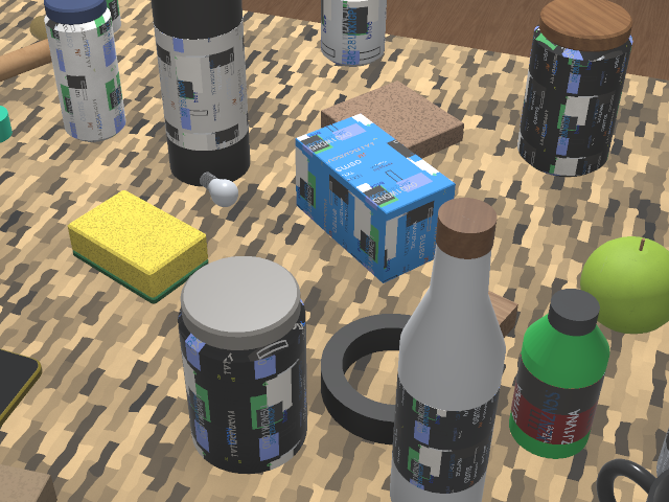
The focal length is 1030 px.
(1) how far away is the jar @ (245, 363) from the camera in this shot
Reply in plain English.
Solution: The depth at the jar @ (245, 363) is 61 cm.
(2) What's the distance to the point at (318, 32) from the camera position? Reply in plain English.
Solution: Seen from the camera, the point at (318, 32) lies at a depth of 117 cm.
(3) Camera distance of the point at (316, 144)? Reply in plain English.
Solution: The camera's distance to the point at (316, 144) comes out to 86 cm.
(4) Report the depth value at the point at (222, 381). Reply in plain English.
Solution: The range from the camera to the point at (222, 381) is 62 cm.
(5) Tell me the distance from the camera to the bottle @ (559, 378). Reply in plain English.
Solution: Along the camera's viewing axis, the bottle @ (559, 378) is 65 cm out.
